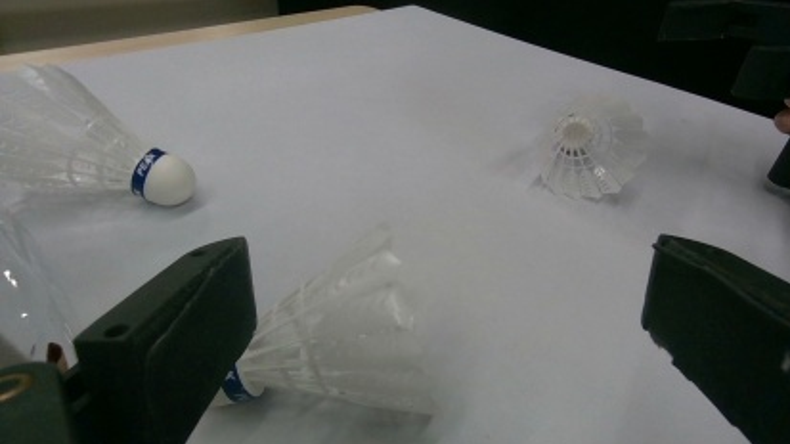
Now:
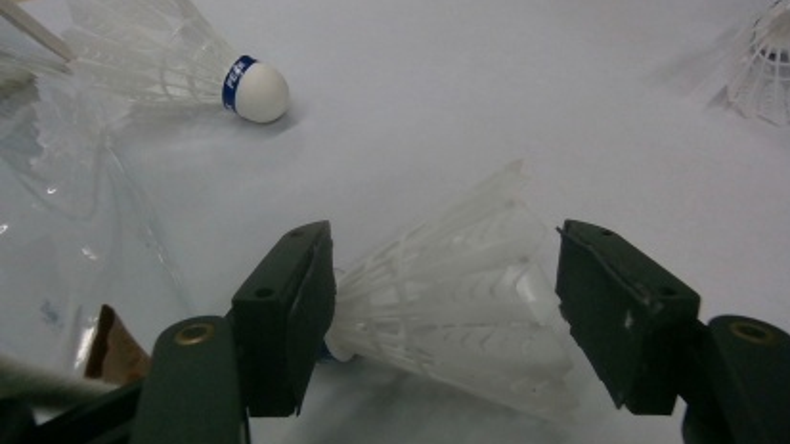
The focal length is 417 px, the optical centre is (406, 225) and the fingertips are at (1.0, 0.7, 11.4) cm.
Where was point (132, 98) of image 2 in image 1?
[30, 185]
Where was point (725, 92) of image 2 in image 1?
[541, 177]
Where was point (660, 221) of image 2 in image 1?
[502, 268]
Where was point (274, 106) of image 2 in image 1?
[181, 191]
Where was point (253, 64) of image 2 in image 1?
[162, 155]
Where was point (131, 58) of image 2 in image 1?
[38, 149]
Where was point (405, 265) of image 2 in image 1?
[303, 304]
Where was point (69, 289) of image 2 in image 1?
out of view
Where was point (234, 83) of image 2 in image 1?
[144, 171]
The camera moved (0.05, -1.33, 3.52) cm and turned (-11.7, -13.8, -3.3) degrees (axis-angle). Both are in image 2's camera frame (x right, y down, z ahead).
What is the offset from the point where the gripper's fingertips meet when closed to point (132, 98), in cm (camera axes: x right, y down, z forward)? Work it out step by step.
Same point in image 1: (30, 185)
Lens distortion: small
Without the rotation = (30, 185) rotated by (11.7, 13.8, 3.3) degrees = (176, 93)
Parallax in x = 176 - 132 = 44 px
Pixels from centre = 176 - 406 = -230 px
Depth = (focal length * move right - pixels from centre * move ahead) / parallax = (417 * 0.05 - (-230) * 3.52) / 44 = (20.85 - (-809.6)) / 44 = 830.45 / 44 = 18.9 cm
Right of the camera = (x - centre x) * depth / focal length = (132 - 406) * 18.9 / 417 = -12.4 cm
Down from the camera = (y - centre y) * depth / focal length = (98 - 225) * 18.9 / 417 = -5.8 cm
Offset = (right, down, depth) - fingertips = (-12.4, -5.8, 18.9) - (1.0, 0.7, 11.4) = (-13.4, -6.5, 7.5) cm
Between the fingers? no
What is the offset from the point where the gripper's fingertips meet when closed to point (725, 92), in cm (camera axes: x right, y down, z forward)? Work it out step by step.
Same point in image 1: (541, 177)
Lens distortion: too large to triangulate
Depth ~ 20.3 cm
Right of the camera ~ 15.8 cm
Down from the camera ~ -6.6 cm
Offset = (right, down, depth) - fingertips = (15.8, -6.6, 20.3) - (1.0, 0.7, 11.4) = (14.8, -7.3, 8.9) cm
Between the fingers? no
